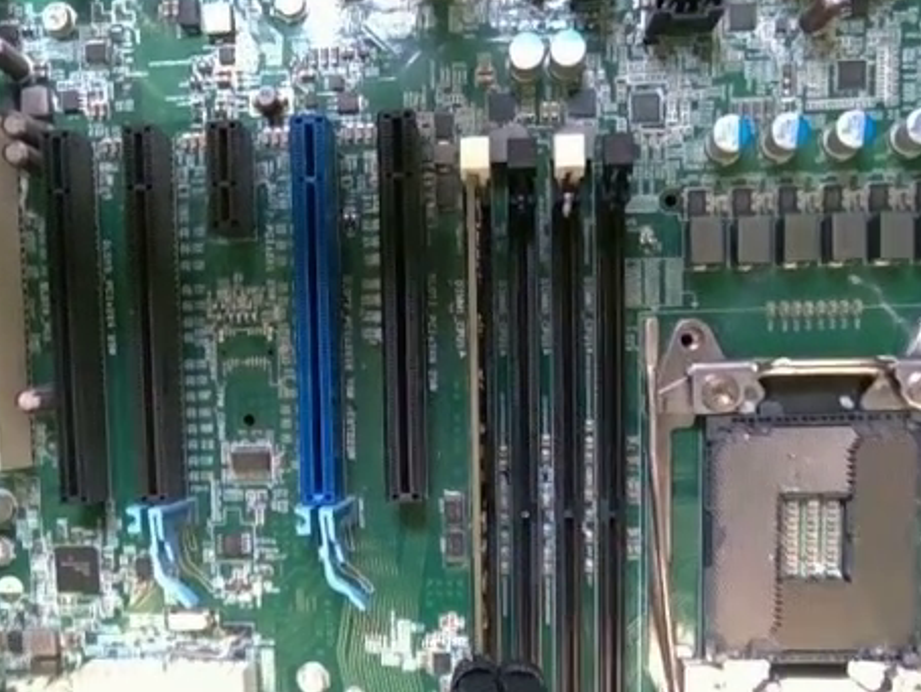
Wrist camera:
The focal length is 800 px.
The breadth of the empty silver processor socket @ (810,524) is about 0.049 metres.
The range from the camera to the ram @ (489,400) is 0.191 metres.
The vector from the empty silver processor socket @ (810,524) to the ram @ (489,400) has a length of 0.081 metres.
